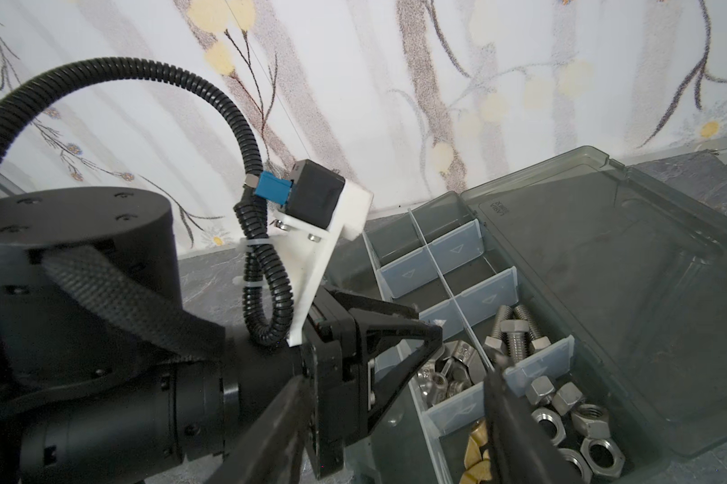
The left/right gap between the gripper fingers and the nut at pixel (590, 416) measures 14.4 centimeters right.
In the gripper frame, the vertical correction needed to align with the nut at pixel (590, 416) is 13.0 centimeters down.
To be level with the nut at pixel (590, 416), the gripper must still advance 7.3 centimeters.
